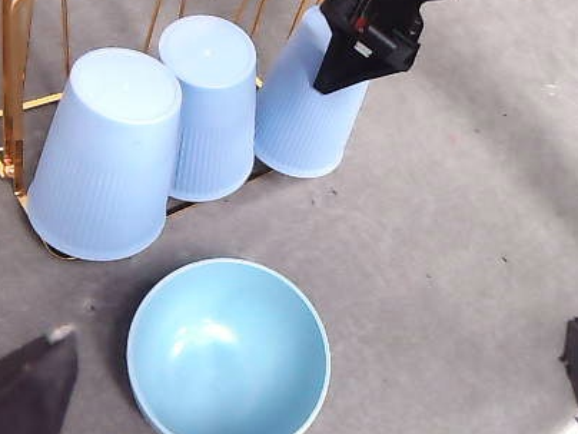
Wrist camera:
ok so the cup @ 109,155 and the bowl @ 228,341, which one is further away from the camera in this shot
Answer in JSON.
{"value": "bowl"}
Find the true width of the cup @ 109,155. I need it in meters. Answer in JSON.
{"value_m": 0.070}
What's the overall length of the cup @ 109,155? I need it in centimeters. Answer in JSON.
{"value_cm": 12.8}
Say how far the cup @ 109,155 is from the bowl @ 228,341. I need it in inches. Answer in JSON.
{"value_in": 6.2}
